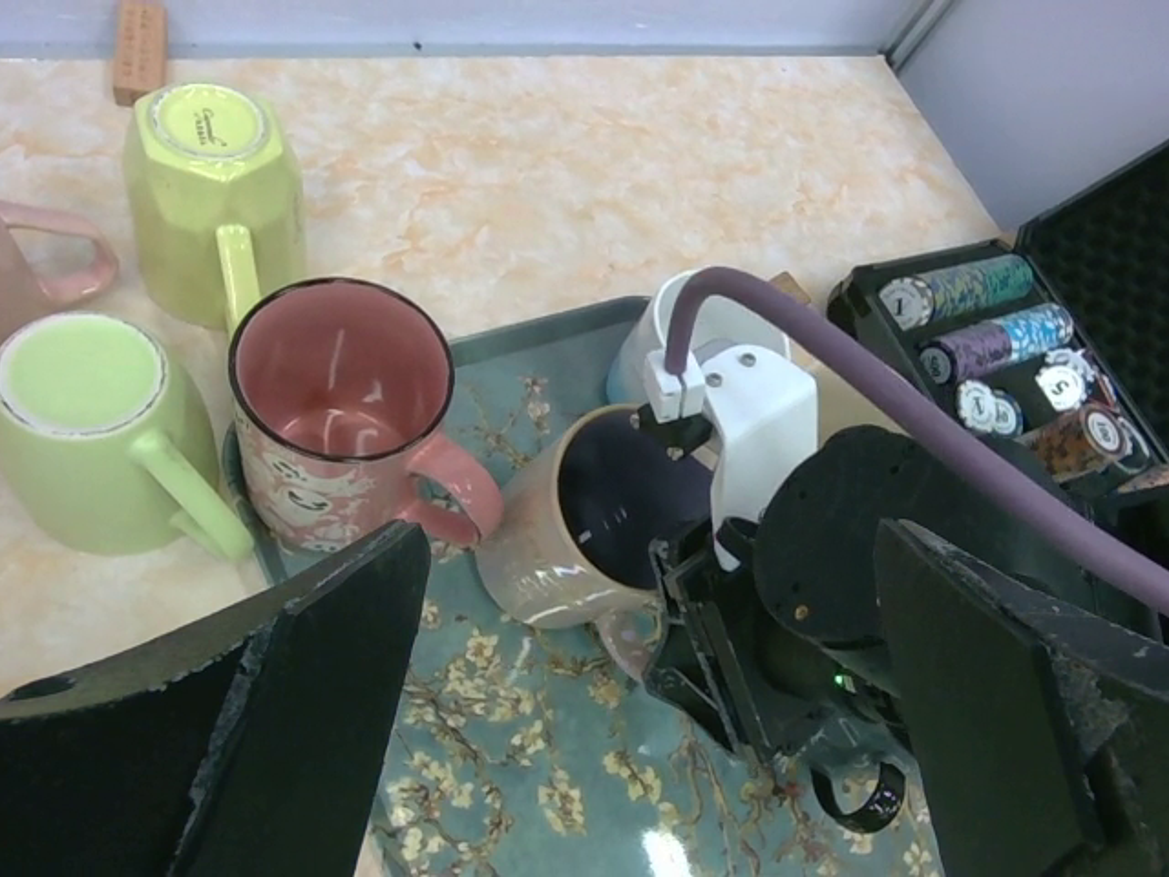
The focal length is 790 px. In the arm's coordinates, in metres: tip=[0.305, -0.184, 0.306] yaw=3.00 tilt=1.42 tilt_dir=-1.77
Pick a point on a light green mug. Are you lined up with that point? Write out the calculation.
Light green mug: pixel (95, 406)
Spot straight below the gripper: (431, 762)
Error right in the image: about -0.155 m
Error up in the image: about 0.102 m
Image right, in the arm's axes = (cos(yaw), sin(yaw)) = (cos(3.00), sin(3.00)) = (-0.990, 0.141)
Image up, in the arm's axes = (-sin(yaw), cos(yaw)) = (-0.141, -0.990)
Move = error right * image right + error up * image up = -0.155 * (-0.990, 0.141) + 0.102 * (-0.141, -0.990) = (0.139, -0.123) m
Goal = tip + move = (0.305, -0.184) + (0.139, -0.123) = (0.444, -0.307) m
Length of the move = sqrt(0.139^2 + (-0.123)^2) = 0.186 m
Lined up (within 0.02 m)? 0.186 >= 0.02, so no
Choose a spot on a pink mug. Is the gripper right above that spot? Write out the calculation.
Pink mug: pixel (337, 355)
Spot straight below the gripper: (431, 762)
Error right in the image: about -0.078 m
Error up in the image: about 0.166 m
Image right, in the arm's axes = (cos(yaw), sin(yaw)) = (cos(3.00), sin(3.00)) = (-0.990, 0.141)
Image up, in the arm's axes = (-sin(yaw), cos(yaw)) = (-0.141, -0.990)
Move = error right * image right + error up * image up = -0.078 * (-0.990, 0.141) + 0.166 * (-0.141, -0.990) = (0.054, -0.175) m
Goal = tip + move = (0.305, -0.184) + (0.054, -0.175) = (0.359, -0.359) m
Length of the move = sqrt(0.054^2 + (-0.175)^2) = 0.183 m
Lined up (within 0.02 m)? 0.183 >= 0.02, so no
